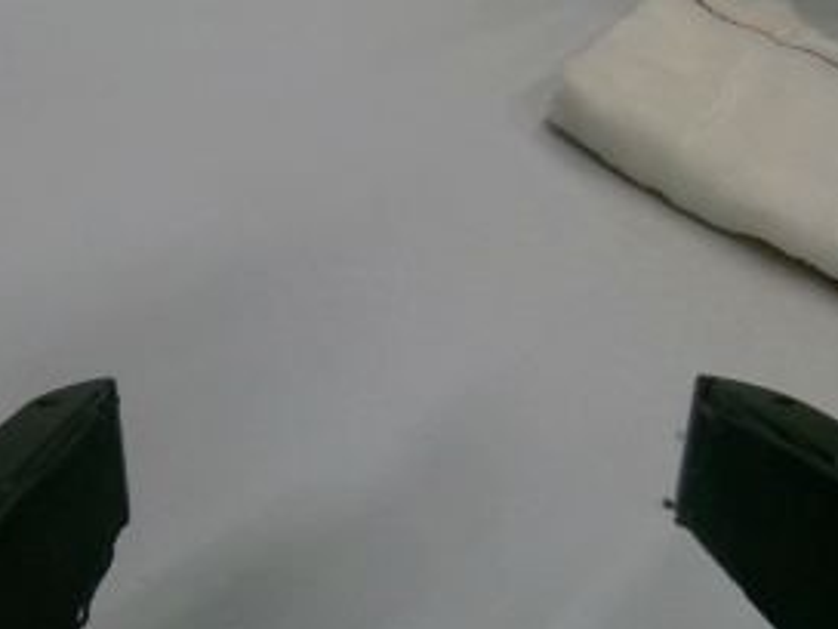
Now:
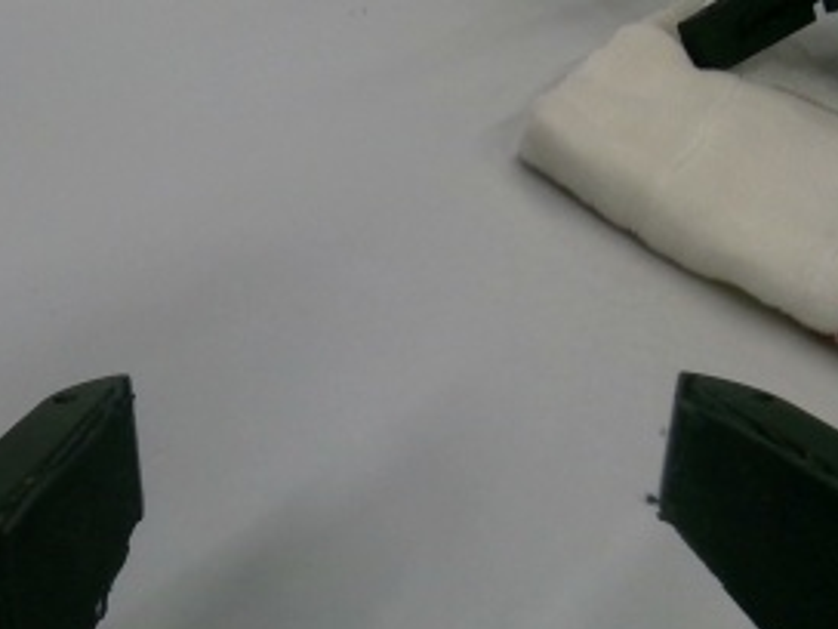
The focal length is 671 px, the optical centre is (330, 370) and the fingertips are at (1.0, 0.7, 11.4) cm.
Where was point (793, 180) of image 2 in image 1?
[817, 138]
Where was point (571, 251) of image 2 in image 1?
[598, 211]
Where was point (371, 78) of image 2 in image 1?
[399, 49]
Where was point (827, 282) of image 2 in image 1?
out of view
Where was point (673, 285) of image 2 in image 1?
[698, 242]
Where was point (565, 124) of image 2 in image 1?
[592, 87]
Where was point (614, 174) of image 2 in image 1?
[639, 135]
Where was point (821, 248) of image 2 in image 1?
out of view
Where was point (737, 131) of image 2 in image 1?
[762, 92]
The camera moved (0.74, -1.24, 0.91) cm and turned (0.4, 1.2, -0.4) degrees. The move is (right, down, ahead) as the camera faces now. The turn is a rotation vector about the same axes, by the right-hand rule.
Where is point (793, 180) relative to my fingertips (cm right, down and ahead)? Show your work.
Same point in image 1: (817, 138)
Lens distortion: small
With the camera's turn undone = (817, 138) rotated by (-0.4, -1.2, 0.4) degrees = (796, 150)
Shift in y = 150 - 180 = -30 px
Pixels from centre = 150 - 370 = -220 px
Depth = (focal length * move down - pixels from centre * move ahead) / shift = (671 * (-1.24) - (-220) * 0.91) / (-30) = (-832.04 - (-200.2)) / (-30) = -631.84 / (-30) = 21.1 cm
Right of the camera ≈ 14.7 cm
Down from the camera ≈ -6.1 cm
From the fingertips = (right, down, depth) - fingertips = (14.7, -6.1, 21.1) - (1.0, 0.7, 11.4) = (13.7, -6.8, 9.7) cm
Would closing now pinch that exact spot? no
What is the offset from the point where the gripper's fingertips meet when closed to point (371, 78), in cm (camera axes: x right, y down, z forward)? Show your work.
Same point in image 1: (399, 49)
Lens distortion: small
With the camera's turn undone = (399, 49) rotated by (-0.4, -1.2, 0.4) degrees = (387, 56)
Shift in y = 56 - 78 = -22 px
Pixels from centre = 56 - 370 = -314 px
Depth = (focal length * move down - pixels from centre * move ahead) / shift = (671 * (-1.24) - (-314) * 0.91) / (-22) = (-832.04 - (-285.74)) / (-22) = -546.3 / (-22) = 24.8 cm
Right of the camera = (x - centre x) * depth / focal length = (371 - 330) * 24.8 / 671 = 1.5 cm
Down from the camera = (y - centre y) * depth / focal length = (78 - 370) * 24.8 / 671 = -10.8 cm
From the fingertips = (right, down, depth) - fingertips = (1.5, -10.8, 24.8) - (1.0, 0.7, 11.4) = (0.5, -11.5, 13.4) cm
Would closing now pinch that exact spot? no
